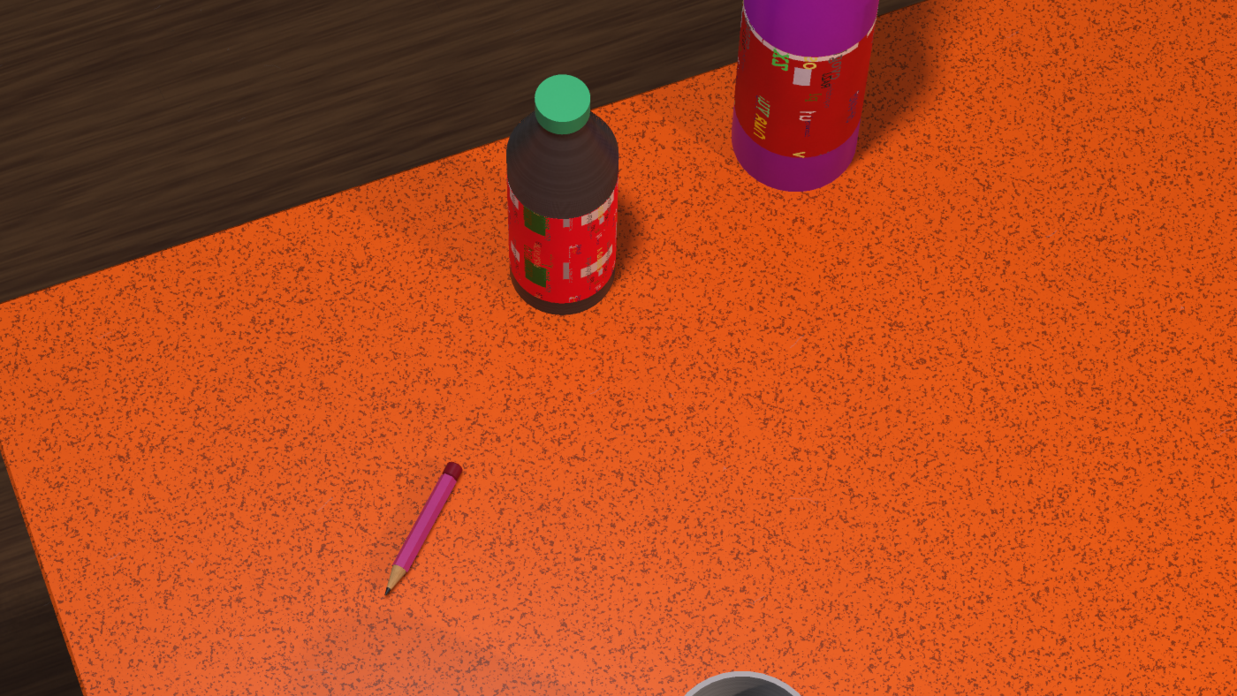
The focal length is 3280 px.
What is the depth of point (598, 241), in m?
1.857
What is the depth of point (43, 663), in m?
2.597
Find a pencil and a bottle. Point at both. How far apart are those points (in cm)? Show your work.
Pencil: pixel (424, 523), depth ≈ 184.8 cm
Bottle: pixel (562, 200), depth ≈ 180.2 cm
Offset in the image plane ≈ 19.6 cm
Depth offset = 184.8 − 180.2 = 4.6 cm
Straight-line distance = √(offset in the image plane² + depth offset²) = √(19.6² + 4.6²) = 20.1 cm
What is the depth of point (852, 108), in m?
1.900
